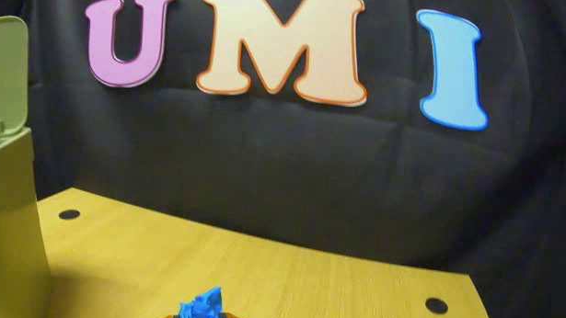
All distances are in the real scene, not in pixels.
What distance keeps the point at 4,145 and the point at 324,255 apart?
0.564 m

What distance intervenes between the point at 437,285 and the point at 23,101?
776mm

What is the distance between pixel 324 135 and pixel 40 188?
871 mm

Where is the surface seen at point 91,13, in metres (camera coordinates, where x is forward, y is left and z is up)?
(0.608, 0.450, 0.477)

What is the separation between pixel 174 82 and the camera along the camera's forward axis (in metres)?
0.634

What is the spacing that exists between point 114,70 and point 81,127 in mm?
208

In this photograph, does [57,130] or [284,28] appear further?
[57,130]

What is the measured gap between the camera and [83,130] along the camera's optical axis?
2.267 feet

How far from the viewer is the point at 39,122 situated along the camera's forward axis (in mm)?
698

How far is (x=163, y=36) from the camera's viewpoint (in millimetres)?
618

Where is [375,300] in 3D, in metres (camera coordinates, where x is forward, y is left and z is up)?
(0.445, -0.174, -0.252)

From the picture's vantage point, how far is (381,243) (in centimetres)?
61.0

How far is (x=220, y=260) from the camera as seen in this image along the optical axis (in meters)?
0.489

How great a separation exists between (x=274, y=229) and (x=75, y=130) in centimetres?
61.3

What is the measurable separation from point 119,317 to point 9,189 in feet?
0.763

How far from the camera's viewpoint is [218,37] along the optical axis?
60.5cm

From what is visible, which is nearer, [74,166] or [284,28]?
[284,28]

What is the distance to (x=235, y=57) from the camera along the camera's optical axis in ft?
1.985

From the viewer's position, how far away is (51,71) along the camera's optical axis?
672 millimetres

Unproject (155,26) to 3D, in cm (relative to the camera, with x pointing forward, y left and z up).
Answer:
(61.5, 26.4, 37.2)
